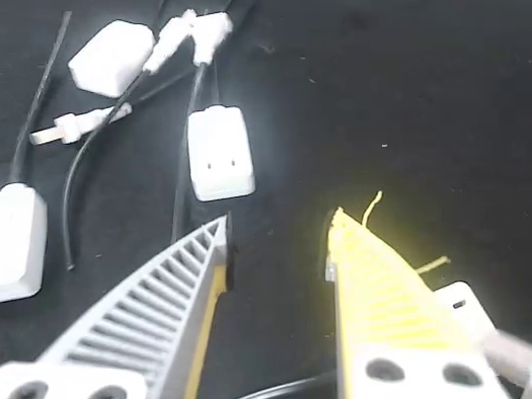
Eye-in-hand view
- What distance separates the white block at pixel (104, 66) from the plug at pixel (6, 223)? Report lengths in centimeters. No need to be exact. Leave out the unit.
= 10
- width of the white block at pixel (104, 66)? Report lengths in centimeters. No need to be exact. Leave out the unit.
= 3
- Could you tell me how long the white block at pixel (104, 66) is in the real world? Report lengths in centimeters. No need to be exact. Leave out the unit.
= 5
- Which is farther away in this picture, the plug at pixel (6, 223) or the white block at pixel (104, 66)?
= white block
